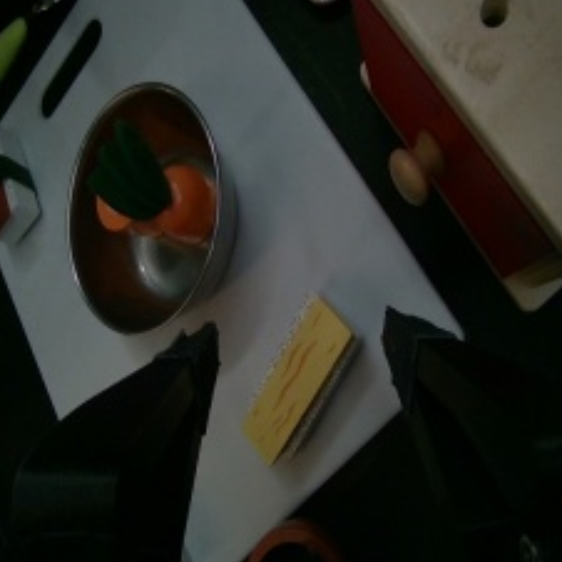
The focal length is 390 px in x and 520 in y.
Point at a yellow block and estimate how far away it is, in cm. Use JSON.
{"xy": [304, 376], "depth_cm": 22.0}
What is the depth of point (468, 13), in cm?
12.8
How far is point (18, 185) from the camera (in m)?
0.33
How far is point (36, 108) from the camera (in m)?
0.36
